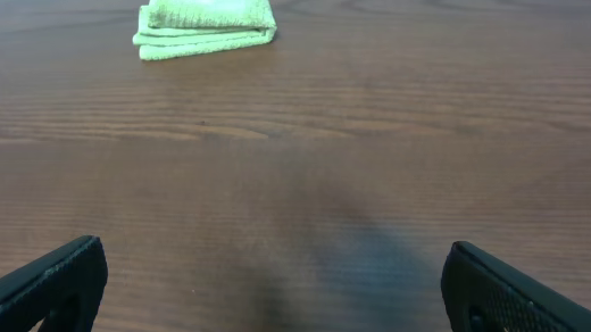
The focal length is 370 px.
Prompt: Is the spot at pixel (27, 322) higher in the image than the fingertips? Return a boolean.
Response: False.

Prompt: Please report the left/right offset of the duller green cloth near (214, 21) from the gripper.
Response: It comes to 0.066 m to the left.

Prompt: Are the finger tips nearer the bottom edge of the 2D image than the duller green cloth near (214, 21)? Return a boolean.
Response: True.

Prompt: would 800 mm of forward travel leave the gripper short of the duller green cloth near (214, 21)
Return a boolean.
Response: False

